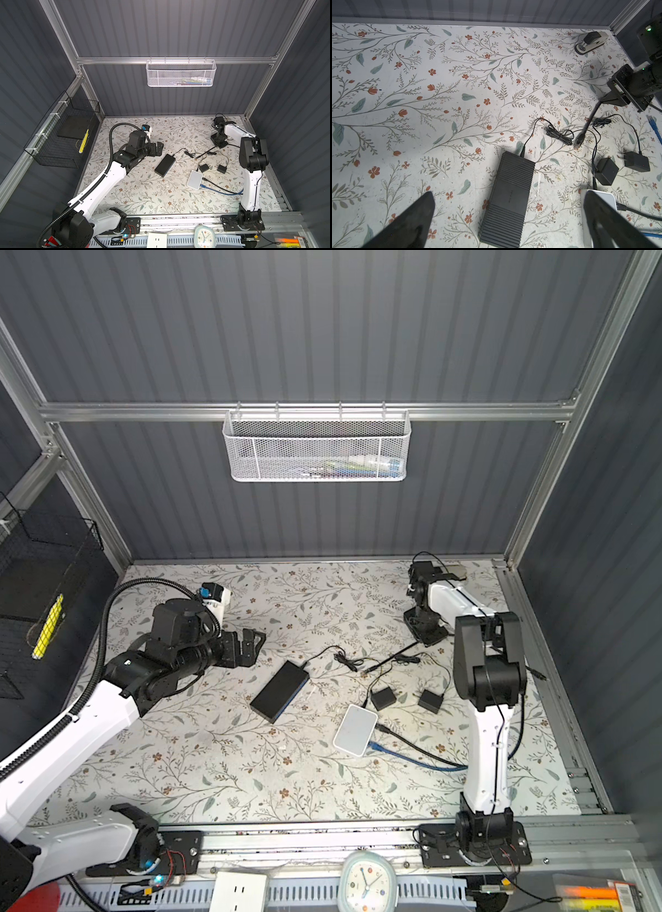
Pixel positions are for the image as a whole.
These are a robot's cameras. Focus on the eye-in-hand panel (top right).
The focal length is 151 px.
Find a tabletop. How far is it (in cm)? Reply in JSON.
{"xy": [386, 95], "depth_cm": 30.7}
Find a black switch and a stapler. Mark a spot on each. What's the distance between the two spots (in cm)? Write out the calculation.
Black switch: pixel (512, 183), depth ≈ 28.1 cm
Stapler: pixel (589, 41), depth ≈ 49.3 cm
Difference across the image ≈ 42.6 cm
Depth difference = 49.3 - 28.1 = 21.2 cm
Distance = √(difference across the image² + depth difference²) = √(42.6² + 21.2²) = 47.6 cm
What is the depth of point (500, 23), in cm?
49.2
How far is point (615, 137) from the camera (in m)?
0.422
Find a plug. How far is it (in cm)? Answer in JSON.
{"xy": [578, 141], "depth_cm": 38.2}
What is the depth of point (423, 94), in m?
0.327
